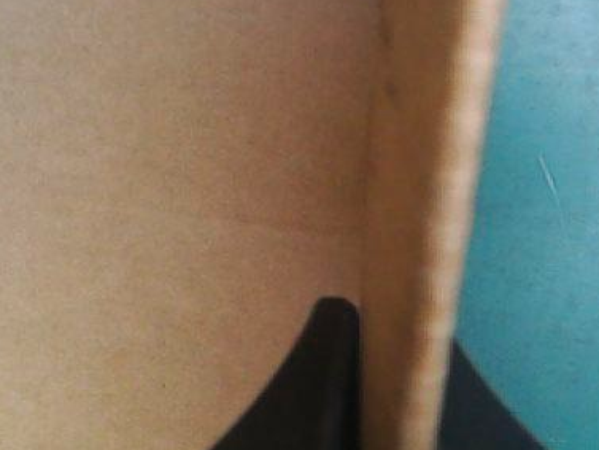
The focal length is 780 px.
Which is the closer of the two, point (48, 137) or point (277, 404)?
point (277, 404)

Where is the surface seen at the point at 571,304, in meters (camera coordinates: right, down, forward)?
(0.062, 0.018, 0.178)

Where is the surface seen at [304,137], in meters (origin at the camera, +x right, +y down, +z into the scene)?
(0.001, -0.019, 0.169)

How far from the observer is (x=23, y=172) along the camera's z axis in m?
0.183

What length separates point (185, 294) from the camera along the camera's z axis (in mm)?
187

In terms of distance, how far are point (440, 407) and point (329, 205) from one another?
89 millimetres

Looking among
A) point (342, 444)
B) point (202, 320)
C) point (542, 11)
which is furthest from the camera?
point (202, 320)

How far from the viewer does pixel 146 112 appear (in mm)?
173

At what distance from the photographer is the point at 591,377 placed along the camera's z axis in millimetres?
183

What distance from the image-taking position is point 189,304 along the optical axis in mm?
187

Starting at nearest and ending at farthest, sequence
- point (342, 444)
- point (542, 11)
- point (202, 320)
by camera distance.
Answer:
point (342, 444) < point (542, 11) < point (202, 320)

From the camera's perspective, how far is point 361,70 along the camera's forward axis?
6.33 inches

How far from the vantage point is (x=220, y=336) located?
188 mm

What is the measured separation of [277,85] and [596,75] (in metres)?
0.068

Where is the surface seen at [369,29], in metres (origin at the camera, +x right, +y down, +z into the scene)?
(0.014, -0.040, 0.158)

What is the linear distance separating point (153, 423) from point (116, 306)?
3.1 cm

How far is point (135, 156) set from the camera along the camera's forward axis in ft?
0.581

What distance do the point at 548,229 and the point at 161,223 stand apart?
87 mm

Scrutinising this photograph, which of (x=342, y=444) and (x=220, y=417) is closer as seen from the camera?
(x=342, y=444)

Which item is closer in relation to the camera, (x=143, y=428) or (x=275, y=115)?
(x=275, y=115)

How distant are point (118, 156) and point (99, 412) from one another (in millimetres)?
65

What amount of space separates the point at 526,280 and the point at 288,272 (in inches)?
2.14

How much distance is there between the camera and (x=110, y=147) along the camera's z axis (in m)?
0.177
